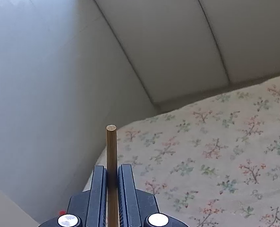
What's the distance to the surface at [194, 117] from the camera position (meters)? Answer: ~0.601 m
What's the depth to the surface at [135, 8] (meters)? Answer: ~0.928 m
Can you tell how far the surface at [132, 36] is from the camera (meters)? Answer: ~1.013 m
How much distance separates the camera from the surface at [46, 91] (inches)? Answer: ~25.5 in
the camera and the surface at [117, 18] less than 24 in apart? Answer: No
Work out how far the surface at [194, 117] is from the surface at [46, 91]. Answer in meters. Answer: ~0.400 m
